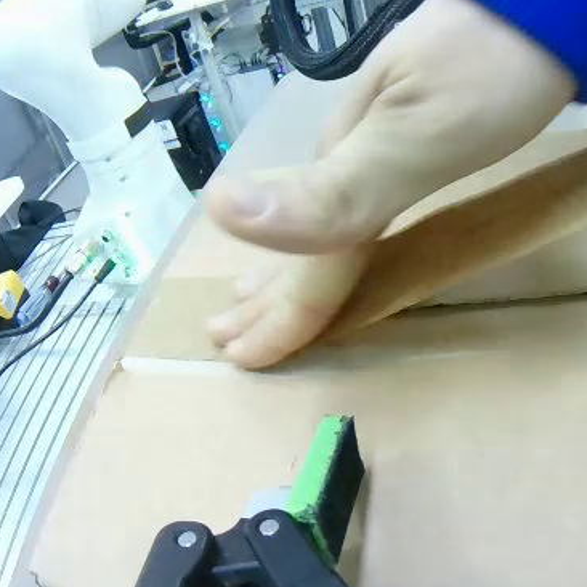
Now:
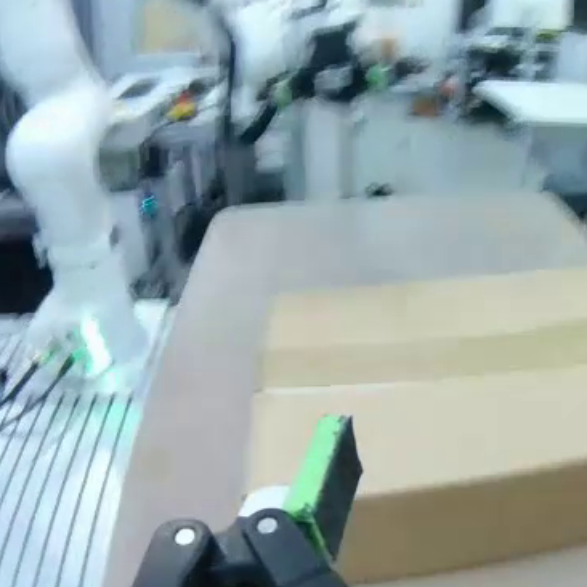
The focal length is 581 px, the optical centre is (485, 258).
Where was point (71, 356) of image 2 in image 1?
[110, 260]
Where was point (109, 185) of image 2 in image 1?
[235, 61]
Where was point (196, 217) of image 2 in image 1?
hidden
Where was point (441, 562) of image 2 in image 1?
out of view
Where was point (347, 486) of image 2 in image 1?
on the gripper
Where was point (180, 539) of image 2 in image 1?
on the gripper
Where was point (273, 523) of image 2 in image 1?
on the gripper
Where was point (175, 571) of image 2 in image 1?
on the gripper
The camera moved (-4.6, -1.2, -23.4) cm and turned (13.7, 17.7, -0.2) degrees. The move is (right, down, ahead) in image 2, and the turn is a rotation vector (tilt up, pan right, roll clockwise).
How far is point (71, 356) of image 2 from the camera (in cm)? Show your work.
Match in image 1: (110, 260)
Lens distortion: too large to triangulate
Depth by eye ≈ 66.8 cm
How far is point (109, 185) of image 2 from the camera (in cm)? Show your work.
Match in image 1: (235, 61)
Lens distortion: too large to triangulate
Depth by eye ≈ 200.2 cm
